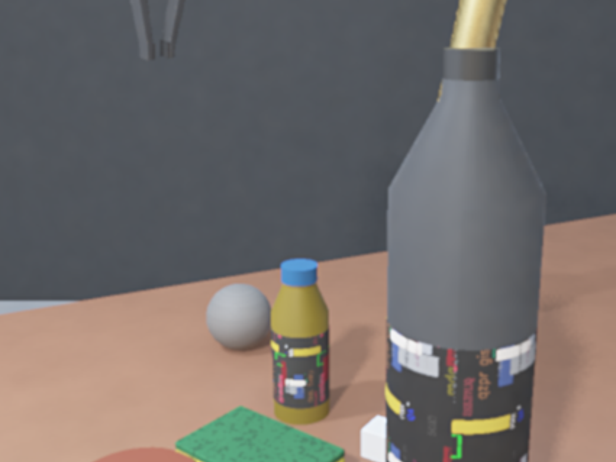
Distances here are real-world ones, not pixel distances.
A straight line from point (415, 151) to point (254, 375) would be 37.4 cm long.
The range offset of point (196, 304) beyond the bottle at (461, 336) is 49.9 cm.
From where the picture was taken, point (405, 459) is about 43.8 cm away.
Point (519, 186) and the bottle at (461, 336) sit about 8.6 cm from each other.
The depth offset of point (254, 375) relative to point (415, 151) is 30.9 cm.
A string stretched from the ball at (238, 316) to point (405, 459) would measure 32.9 cm.
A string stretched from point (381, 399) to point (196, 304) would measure 30.9 cm.
